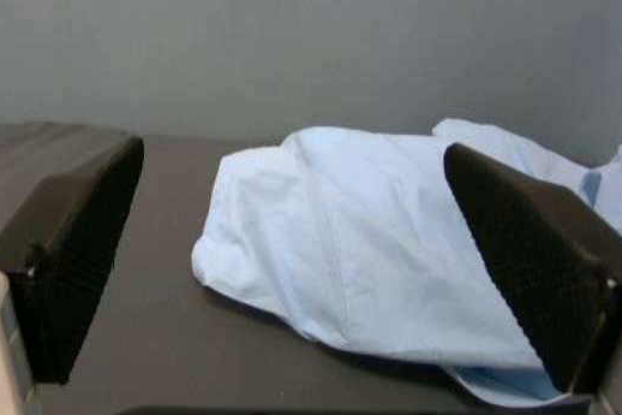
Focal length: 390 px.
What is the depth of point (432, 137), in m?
0.53
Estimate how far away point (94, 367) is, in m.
0.38
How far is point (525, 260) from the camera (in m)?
0.10
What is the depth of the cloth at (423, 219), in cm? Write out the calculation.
Actual span ≈ 28.4 cm
Edge pixels: (402, 359), (438, 124)
Apparent span = √((438 - 402)² + (359 - 124)²) = 238 px
Depth = focal length × actual span / apparent span = 390 × 28.4 / 238 = 46.5 cm
